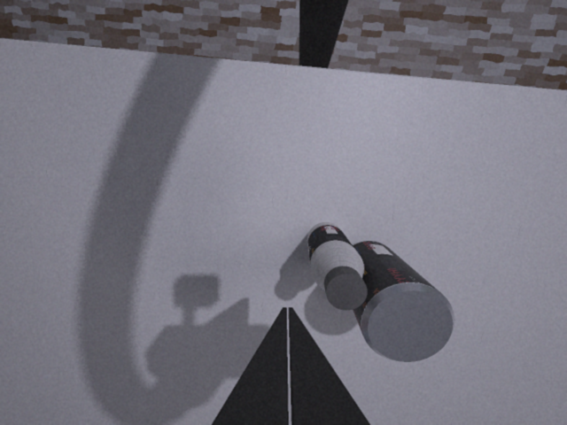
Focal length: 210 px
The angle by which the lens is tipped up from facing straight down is 12°.
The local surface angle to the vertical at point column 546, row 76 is 90°.
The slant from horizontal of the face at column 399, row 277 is 90°.
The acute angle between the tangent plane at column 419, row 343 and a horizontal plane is 0°.
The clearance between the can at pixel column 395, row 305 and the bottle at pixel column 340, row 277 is 0.4 cm.
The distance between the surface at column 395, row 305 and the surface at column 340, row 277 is 5.5 cm.
